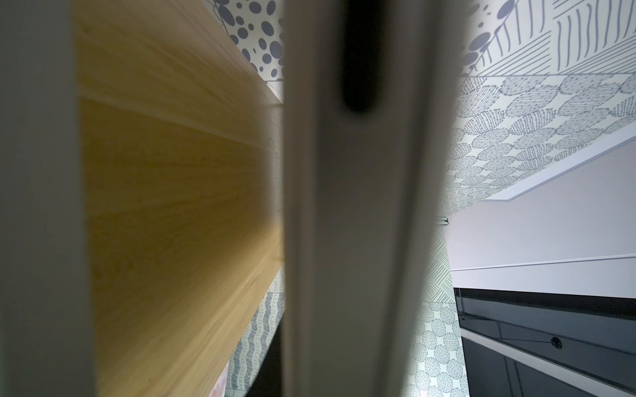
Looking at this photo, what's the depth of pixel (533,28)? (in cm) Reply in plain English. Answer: Pixel (533,28) has a depth from the camera of 26.5cm.
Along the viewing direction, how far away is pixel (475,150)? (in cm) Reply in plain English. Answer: The depth of pixel (475,150) is 50.0cm.
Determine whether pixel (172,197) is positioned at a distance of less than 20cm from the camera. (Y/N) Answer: Y
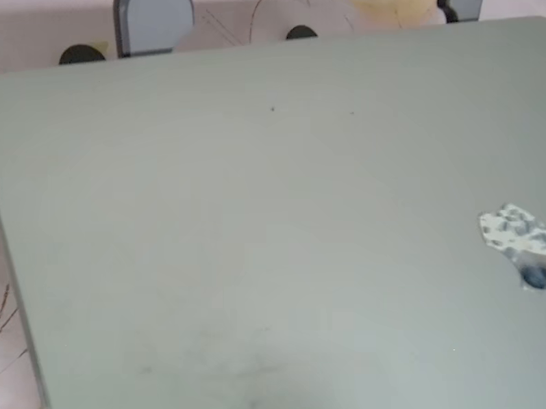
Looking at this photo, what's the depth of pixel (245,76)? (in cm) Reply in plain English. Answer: Pixel (245,76) has a depth from the camera of 16.8cm.
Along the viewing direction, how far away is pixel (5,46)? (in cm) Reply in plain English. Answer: The depth of pixel (5,46) is 25.0cm.
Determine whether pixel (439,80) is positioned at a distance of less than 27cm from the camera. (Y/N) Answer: Y
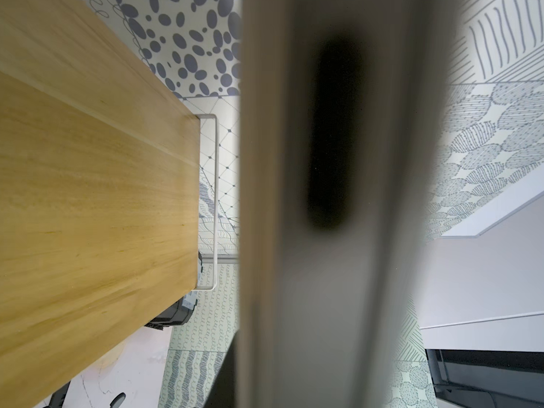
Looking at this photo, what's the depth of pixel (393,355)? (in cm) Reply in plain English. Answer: Pixel (393,355) has a depth from the camera of 6.2cm.
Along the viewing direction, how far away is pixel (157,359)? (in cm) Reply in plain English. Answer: The depth of pixel (157,359) is 83.0cm.
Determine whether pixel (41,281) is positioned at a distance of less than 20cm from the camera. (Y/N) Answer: Y
